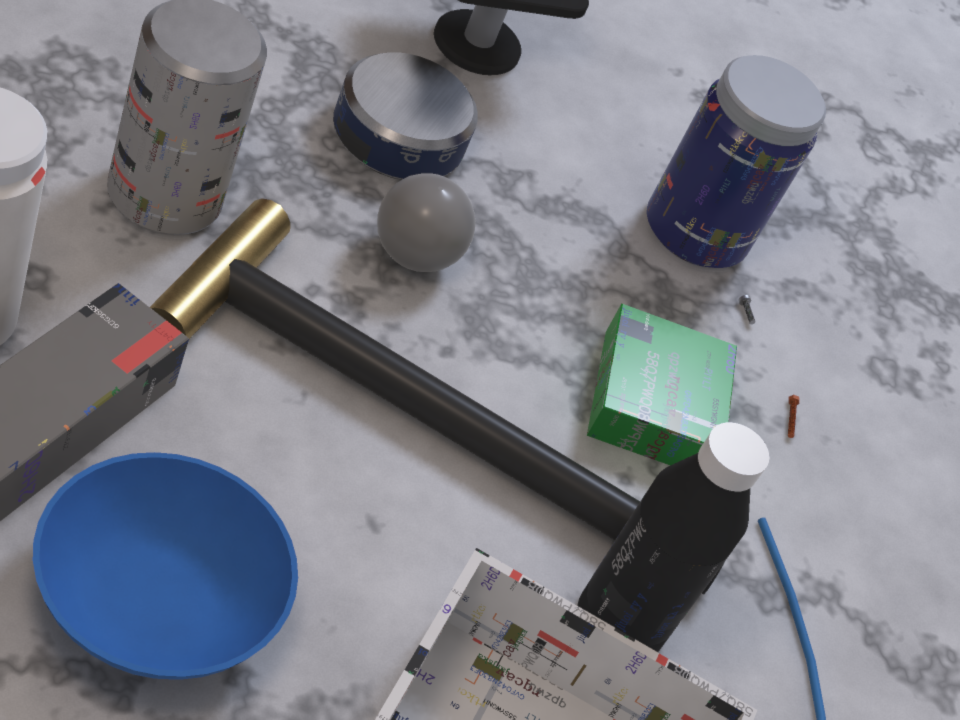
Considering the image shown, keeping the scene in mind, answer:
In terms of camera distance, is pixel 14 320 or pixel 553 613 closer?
pixel 553 613

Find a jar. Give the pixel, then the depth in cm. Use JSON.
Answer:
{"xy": [736, 161], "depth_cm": 106.8}

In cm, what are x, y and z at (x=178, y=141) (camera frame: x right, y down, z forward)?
(-15.9, -11.5, 95.6)

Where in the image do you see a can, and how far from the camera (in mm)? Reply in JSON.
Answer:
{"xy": [404, 115], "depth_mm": 1087}

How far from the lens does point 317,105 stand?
112.2 cm

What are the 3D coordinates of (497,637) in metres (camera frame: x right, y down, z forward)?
(0.009, 0.137, 0.892)

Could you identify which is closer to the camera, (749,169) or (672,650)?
(672,650)

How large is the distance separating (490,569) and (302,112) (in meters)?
0.374

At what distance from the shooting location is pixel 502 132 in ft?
3.810

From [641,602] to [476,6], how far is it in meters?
0.465

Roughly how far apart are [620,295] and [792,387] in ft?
0.386

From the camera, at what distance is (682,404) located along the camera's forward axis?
101.5 centimetres

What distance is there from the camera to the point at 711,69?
127.7 centimetres

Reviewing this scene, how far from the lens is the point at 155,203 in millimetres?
990

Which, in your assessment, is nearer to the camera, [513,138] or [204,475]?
[204,475]

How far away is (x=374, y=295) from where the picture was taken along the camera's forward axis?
103.3 centimetres

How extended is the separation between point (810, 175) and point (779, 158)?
0.178 meters

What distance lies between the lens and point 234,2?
1.161 m

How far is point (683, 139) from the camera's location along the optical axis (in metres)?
1.105
